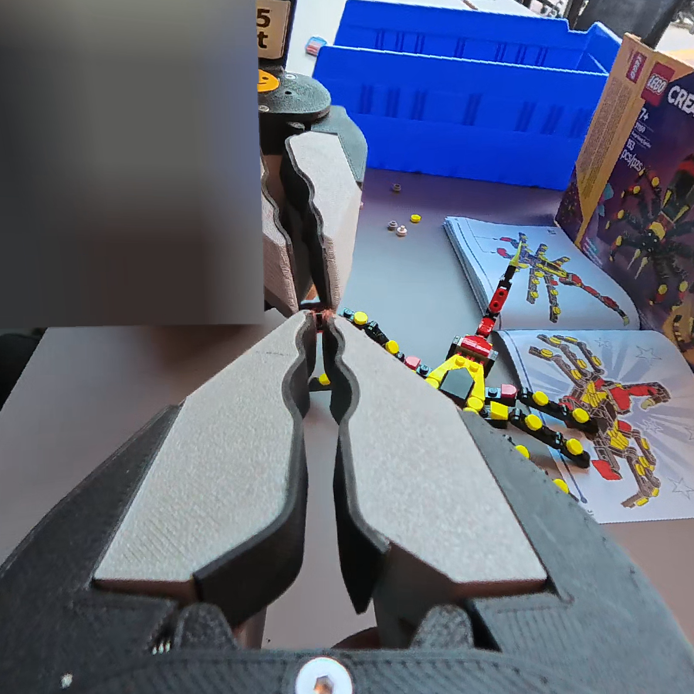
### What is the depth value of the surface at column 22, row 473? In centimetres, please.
I'd estimate 21.0 cm.

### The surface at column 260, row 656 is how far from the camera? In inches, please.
About 2.0 in.

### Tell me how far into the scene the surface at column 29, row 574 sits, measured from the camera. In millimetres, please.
61 mm or so.

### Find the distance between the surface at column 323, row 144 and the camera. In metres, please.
Looks like 0.211 m.

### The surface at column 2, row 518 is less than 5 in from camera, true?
no

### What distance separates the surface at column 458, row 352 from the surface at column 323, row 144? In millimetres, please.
About 134 mm apart.

